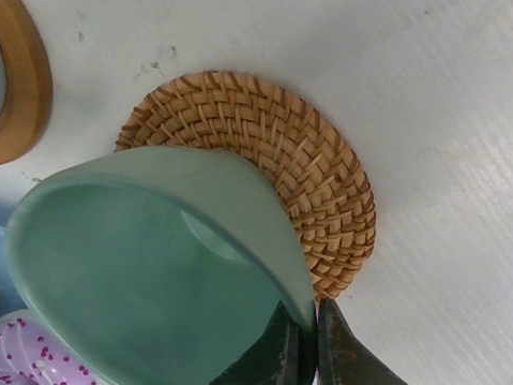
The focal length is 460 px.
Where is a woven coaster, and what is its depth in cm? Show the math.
Location: (293, 151)
Edges: (159, 87), (374, 245)
Span in pixels = sqrt((374 - 159)^2 + (245 - 87)^2) = 267 px
Real span ≈ 9.7 cm
Distance from the camera = focal length * real span / span in pixels = 460 * 9.7 / 267 = 16.7 cm
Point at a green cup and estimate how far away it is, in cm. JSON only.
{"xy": [138, 258], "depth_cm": 17.1}
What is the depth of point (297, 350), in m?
0.10
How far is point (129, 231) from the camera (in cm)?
16.7
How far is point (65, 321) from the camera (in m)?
0.15
